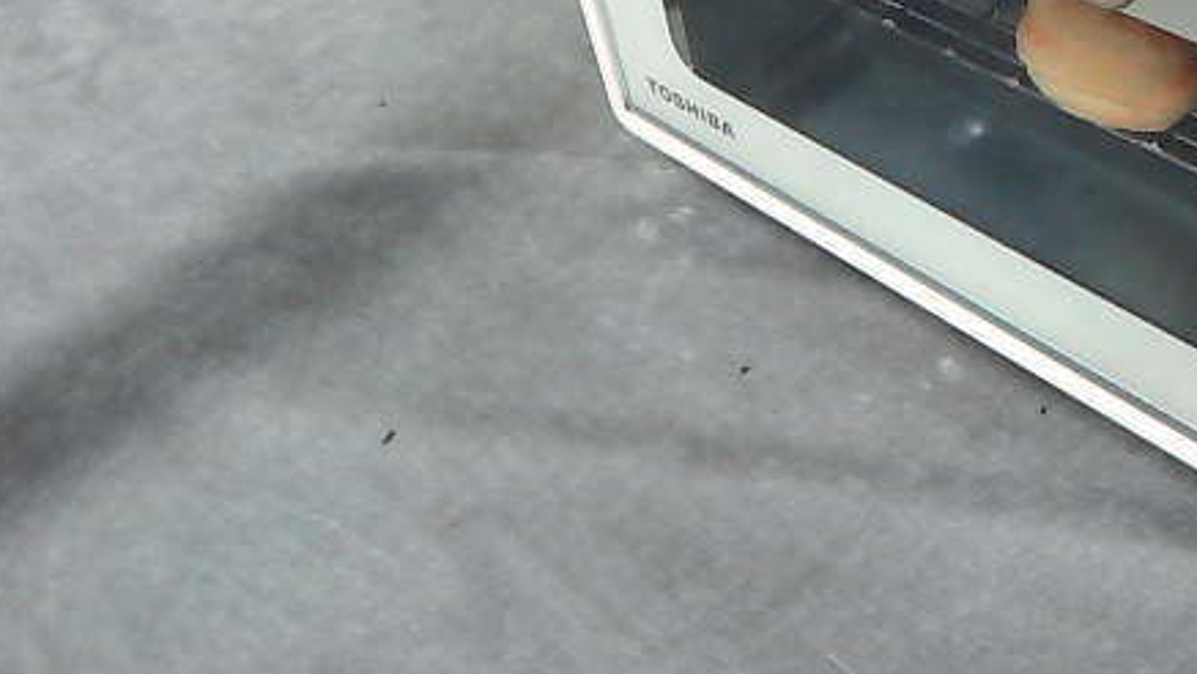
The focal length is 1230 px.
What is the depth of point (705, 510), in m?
0.39
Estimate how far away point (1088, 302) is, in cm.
33.9
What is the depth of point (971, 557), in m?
0.37
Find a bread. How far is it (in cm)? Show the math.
Pixel: (1107, 67)
Edges: (1018, 33), (1195, 101)
Apparent size = sqrt((1195 - 1018)^2 + (101 - 33)^2) = 190 px
True size: about 4.6 cm
Distance from the camera = focal length * true size / apparent size = 1230 * 4.6 / 190 = 29.8 cm
